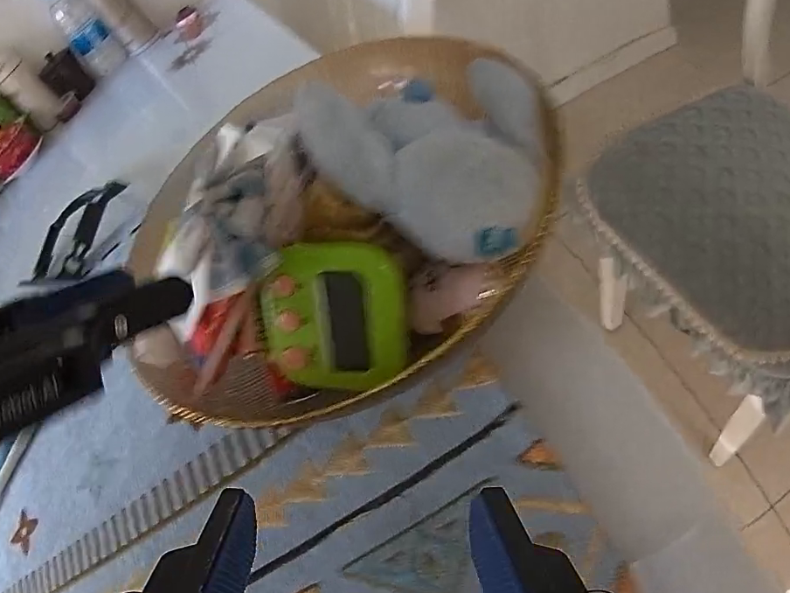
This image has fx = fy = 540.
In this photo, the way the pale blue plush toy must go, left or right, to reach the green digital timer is left.
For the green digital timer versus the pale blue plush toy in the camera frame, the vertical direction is down.
